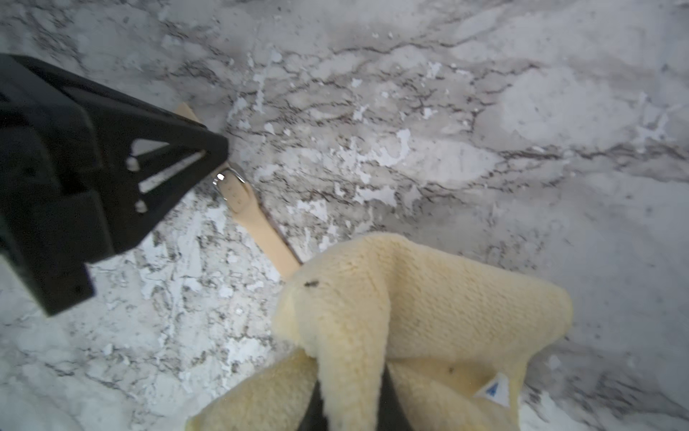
[request] Give me the range from the camera to the spot at (584, 399). Round it.
[reply] 5 in
[request] For this image, is the camera closer to the spot at (156, 130) or not, when compared with the spot at (78, 313)? (Y/N)
[reply] Y
[request] Using depth, how far is the spot at (584, 399) from the spot at (100, 77)? Round it.
[reply] 15 in
[request] Quick sanity check: the spot at (100, 77) more than 5 in out from the camera? (Y/N)
[reply] Y
[request] What is the distance between the camera and the spot at (97, 278)? Round it.
[reply] 7 in
[request] The spot at (156, 130) from the spot at (161, 349), distance? Round it.
[reply] 6 in
[request] From the camera, how far is the spot at (161, 349)? Round it.
[reply] 7 in
